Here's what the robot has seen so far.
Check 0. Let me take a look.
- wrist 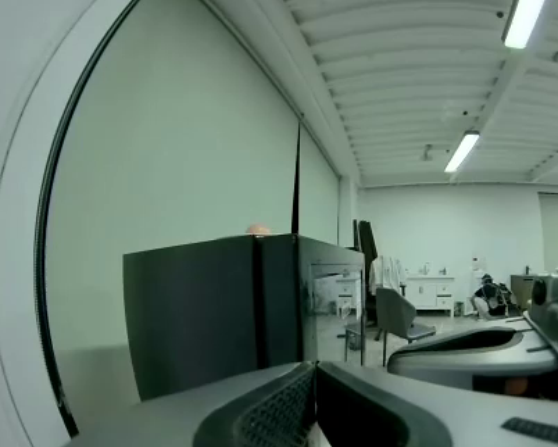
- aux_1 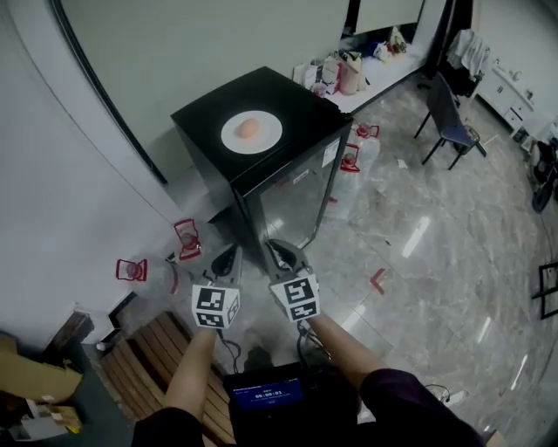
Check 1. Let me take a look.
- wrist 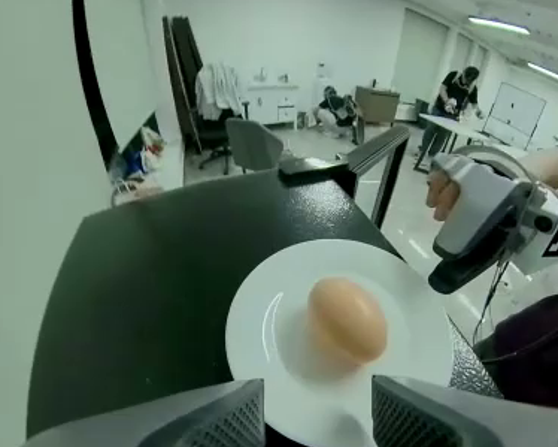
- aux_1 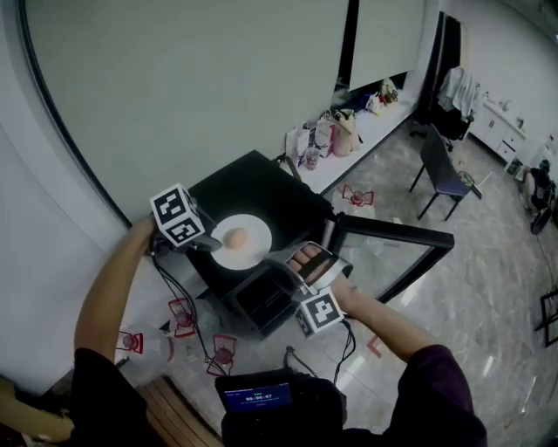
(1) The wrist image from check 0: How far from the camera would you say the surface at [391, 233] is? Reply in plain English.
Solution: In camera coordinates, the surface at [391, 233] has a depth of 3.97 m.
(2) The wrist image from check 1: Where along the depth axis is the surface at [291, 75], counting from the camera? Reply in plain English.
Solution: From the lens, the surface at [291, 75] is about 3.72 m away.
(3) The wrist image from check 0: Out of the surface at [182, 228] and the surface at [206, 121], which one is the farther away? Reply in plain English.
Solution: Of the surface at [182, 228] and the surface at [206, 121], the one sitting further away is the surface at [206, 121].
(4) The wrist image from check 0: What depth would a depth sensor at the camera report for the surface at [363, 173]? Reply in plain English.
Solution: The surface at [363, 173] is at a depth of 4.23 m.
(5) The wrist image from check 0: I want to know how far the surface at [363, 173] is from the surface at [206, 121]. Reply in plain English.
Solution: Measured in 3D, the distance from the surface at [363, 173] to the surface at [206, 121] is 3.87 m.
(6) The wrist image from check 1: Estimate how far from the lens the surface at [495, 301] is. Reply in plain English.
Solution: Relative to the camera, the surface at [495, 301] sits at a depth of 1.21 m.
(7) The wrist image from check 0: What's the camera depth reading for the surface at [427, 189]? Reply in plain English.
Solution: Looking through the camera, the surface at [427, 189] is about 3.81 m away.
